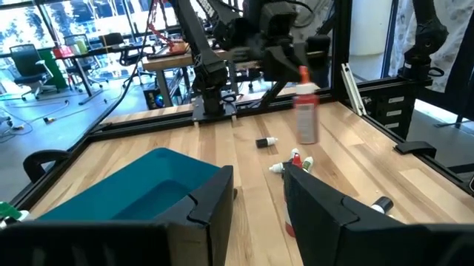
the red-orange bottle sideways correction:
9 cm right
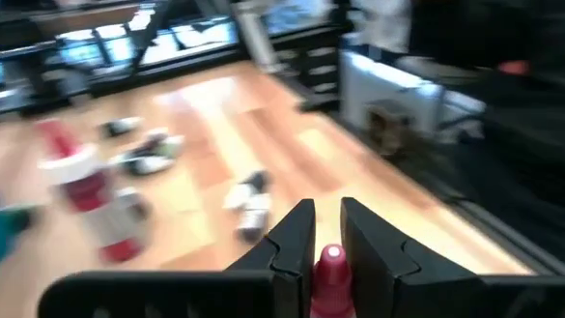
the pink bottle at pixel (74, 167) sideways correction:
16 cm left
